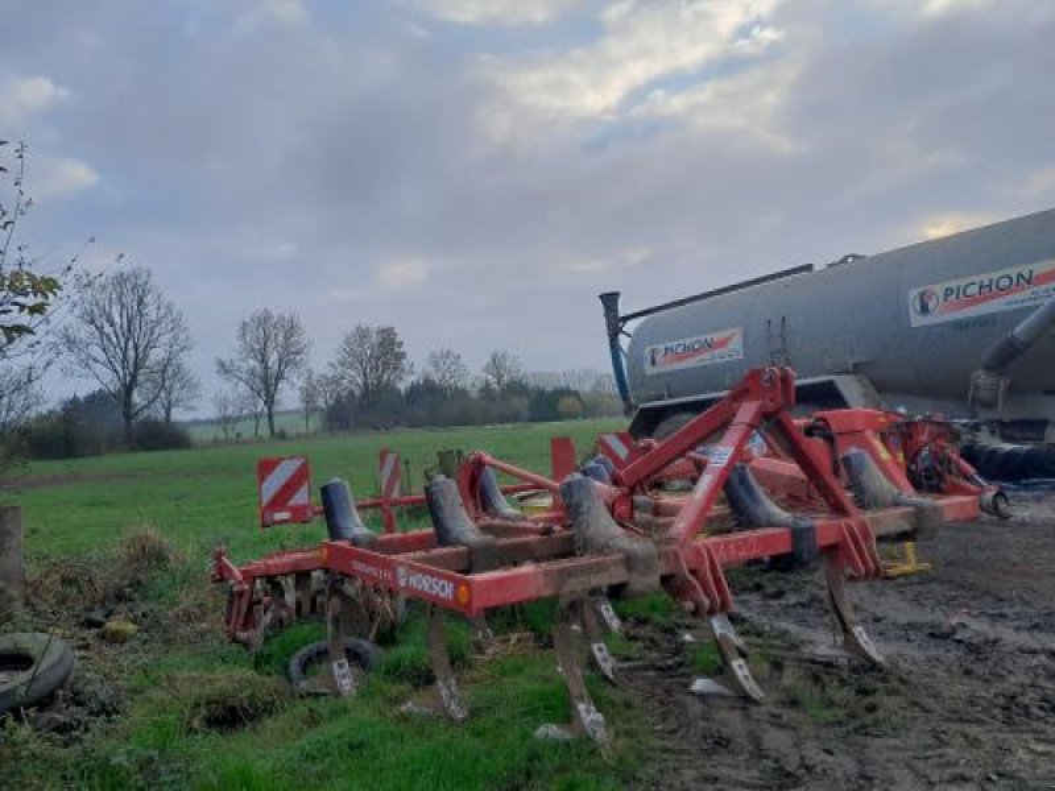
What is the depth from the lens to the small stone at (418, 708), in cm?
421.5
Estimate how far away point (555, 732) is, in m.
3.754
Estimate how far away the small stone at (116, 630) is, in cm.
607.0
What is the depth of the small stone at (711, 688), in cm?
433.2
